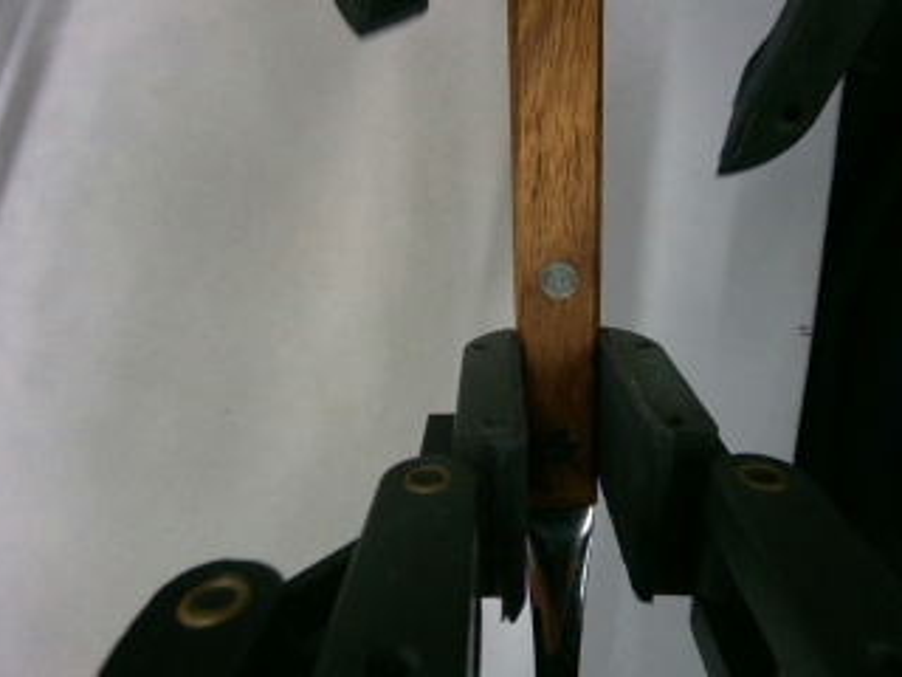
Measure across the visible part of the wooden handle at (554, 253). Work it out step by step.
Physical span ~ 1.2 cm
Edges: (517, 253), (598, 253)
Span in pixels = 598 - 517 = 81 px
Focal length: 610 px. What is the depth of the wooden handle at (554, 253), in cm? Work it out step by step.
Distance = focal length * physical span / span in pixels = 610 * 1.2 / 81 = 9.0 cm
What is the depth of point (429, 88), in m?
0.17
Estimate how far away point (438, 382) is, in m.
0.16
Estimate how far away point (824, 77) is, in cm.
8.1
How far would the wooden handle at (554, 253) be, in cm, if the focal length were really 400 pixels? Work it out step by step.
Distance = focal length * physical span / span in pixels = 400 * 1.2 / 81 = 5.9 cm
